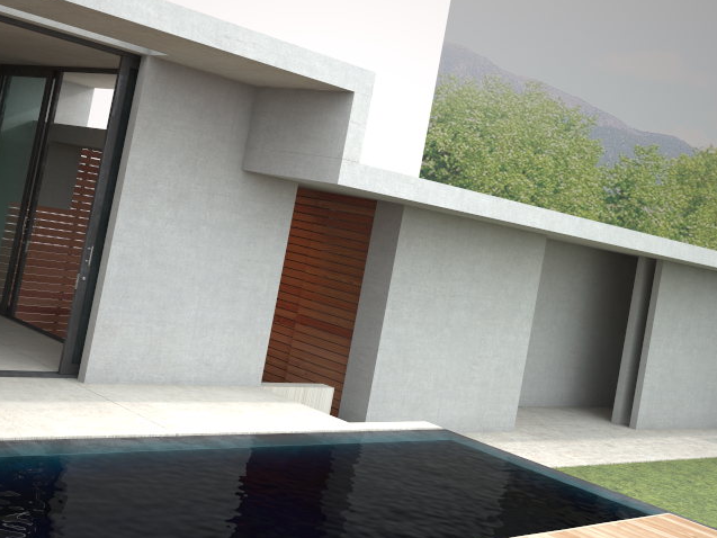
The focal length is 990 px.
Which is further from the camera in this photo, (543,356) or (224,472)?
(543,356)

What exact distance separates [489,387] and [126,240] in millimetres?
6656

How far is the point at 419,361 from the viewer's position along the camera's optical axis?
13384mm

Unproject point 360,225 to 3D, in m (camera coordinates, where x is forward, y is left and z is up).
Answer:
(13.50, -0.03, 0.59)

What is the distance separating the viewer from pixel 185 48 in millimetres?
8716

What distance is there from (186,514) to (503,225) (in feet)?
28.3

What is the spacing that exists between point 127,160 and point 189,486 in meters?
3.74

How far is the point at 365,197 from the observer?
42.2 ft

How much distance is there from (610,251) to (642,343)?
6.39ft

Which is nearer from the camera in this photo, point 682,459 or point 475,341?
point 475,341

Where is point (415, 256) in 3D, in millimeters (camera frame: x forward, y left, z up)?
(12986, -738, 177)

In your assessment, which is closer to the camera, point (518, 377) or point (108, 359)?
point (108, 359)

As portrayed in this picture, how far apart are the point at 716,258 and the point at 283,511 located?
10.8 metres

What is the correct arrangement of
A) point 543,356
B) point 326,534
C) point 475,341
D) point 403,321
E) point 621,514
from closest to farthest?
point 326,534 < point 621,514 < point 403,321 < point 475,341 < point 543,356

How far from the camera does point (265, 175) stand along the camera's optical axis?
1093 centimetres

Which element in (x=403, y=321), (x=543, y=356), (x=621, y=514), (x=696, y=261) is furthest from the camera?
(x=543, y=356)

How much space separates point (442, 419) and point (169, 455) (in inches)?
262

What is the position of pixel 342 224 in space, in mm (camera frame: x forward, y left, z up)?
(13726, 220, 617)

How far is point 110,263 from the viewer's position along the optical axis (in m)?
9.71

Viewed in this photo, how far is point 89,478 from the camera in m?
6.85

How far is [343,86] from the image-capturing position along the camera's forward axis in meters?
9.48

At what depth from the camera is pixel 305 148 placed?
10.0 metres

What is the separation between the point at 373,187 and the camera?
32.8 ft
